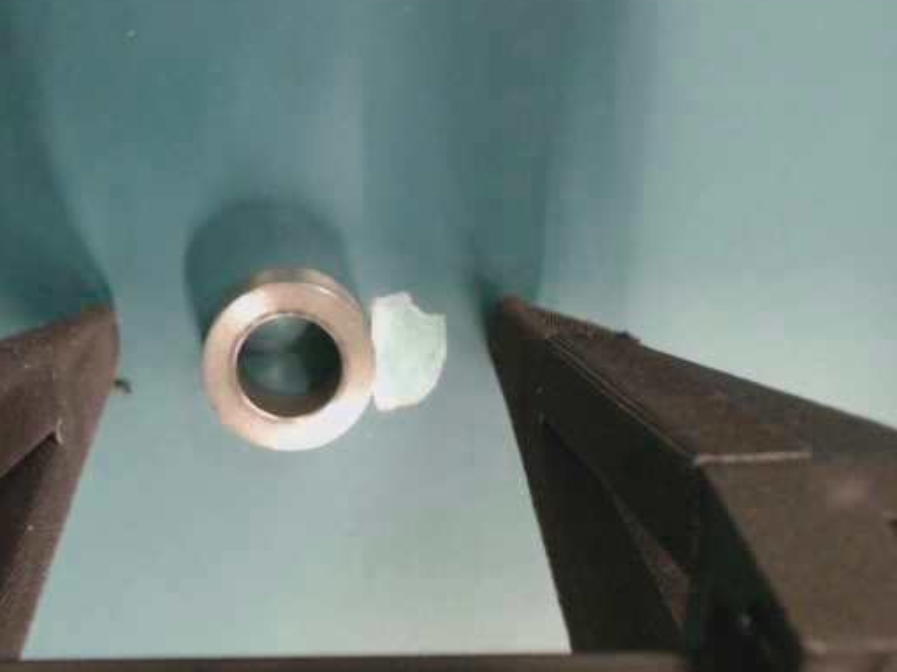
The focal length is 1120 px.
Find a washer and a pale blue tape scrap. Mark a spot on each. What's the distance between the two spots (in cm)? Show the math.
Washer: pixel (287, 359), depth ≈ 16.9 cm
Pale blue tape scrap: pixel (408, 352), depth ≈ 17.0 cm
Offset across the image ≈ 1.8 cm
Depth offset = 17.0 − 16.9 = 0.1 cm
Total distance = √(offset across the image² + depth offset²) = √(1.8² + 0.1²) = 1.8 cm
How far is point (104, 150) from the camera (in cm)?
16.2
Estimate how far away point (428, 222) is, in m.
0.166
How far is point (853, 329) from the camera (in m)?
0.170
